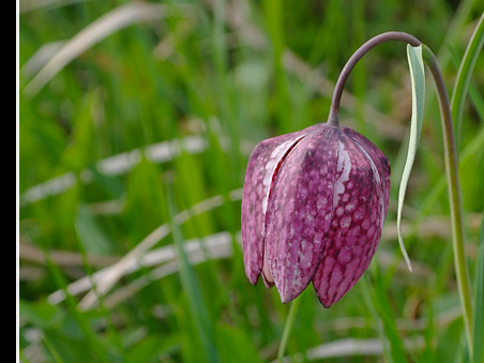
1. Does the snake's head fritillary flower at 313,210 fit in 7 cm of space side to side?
Yes.
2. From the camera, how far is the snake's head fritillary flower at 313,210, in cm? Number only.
25.5
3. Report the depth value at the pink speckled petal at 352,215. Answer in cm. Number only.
25.7
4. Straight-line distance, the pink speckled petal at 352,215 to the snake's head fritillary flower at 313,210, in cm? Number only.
0.8
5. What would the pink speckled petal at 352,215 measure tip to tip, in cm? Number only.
3.5
